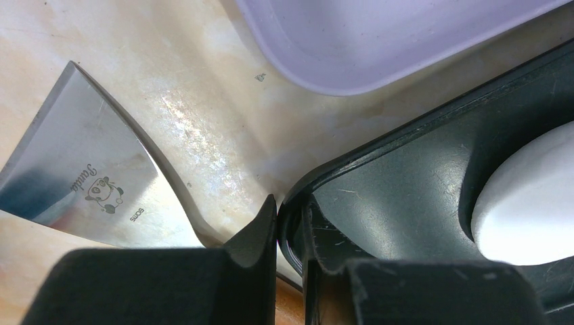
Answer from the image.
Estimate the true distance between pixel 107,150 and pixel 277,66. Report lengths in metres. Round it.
Just about 0.09m.
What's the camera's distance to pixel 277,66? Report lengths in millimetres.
I'd say 104mm.
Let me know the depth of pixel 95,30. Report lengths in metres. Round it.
Close to 0.11m.
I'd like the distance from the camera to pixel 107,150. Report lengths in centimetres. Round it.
Pixel 107,150 sits about 13cm away.
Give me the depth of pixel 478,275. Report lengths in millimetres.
About 33mm from the camera.
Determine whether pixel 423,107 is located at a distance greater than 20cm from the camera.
No.
